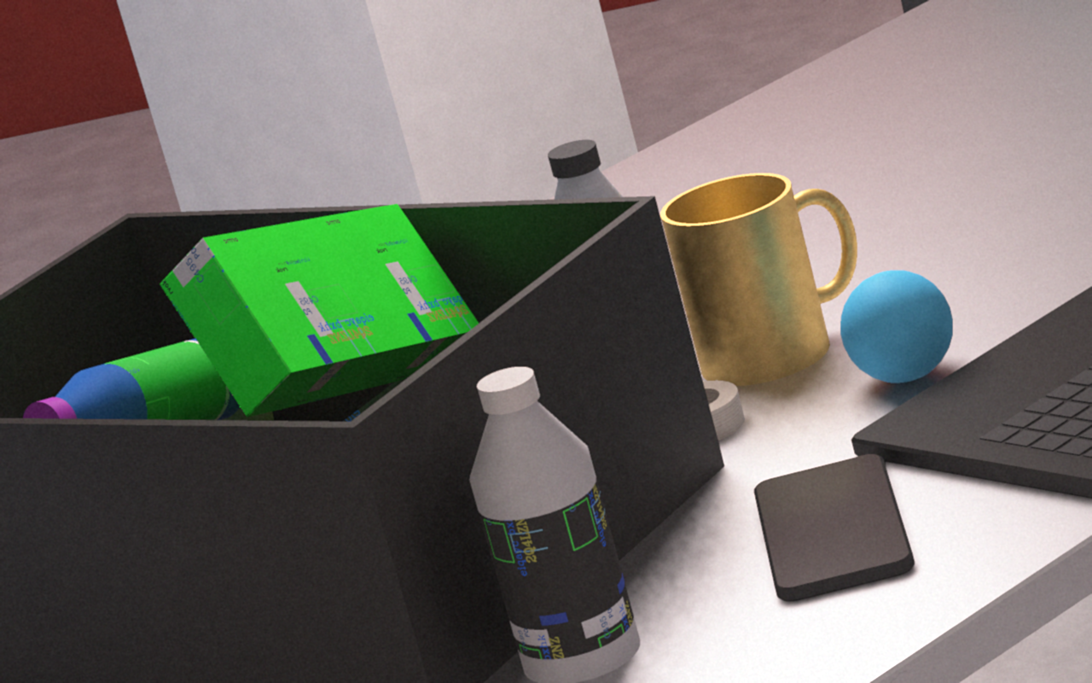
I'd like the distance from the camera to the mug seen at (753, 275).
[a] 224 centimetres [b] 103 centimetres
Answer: [a] 224 centimetres
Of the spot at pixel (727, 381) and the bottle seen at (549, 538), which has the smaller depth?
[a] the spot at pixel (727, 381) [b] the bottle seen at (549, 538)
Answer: [b] the bottle seen at (549, 538)
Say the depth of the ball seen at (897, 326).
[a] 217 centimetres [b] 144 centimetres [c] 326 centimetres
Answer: [a] 217 centimetres
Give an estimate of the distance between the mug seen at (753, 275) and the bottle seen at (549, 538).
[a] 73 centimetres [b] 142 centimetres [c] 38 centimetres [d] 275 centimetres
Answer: [c] 38 centimetres
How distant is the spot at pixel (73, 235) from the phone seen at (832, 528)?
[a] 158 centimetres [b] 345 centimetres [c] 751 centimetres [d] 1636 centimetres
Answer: [b] 345 centimetres
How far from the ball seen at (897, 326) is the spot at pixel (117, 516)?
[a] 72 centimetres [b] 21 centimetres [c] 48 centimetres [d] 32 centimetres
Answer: [c] 48 centimetres
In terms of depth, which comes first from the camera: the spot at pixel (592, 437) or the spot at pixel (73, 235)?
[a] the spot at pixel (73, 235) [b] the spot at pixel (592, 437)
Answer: [b] the spot at pixel (592, 437)
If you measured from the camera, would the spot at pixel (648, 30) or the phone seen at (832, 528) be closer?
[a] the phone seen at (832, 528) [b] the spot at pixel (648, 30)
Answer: [a] the phone seen at (832, 528)
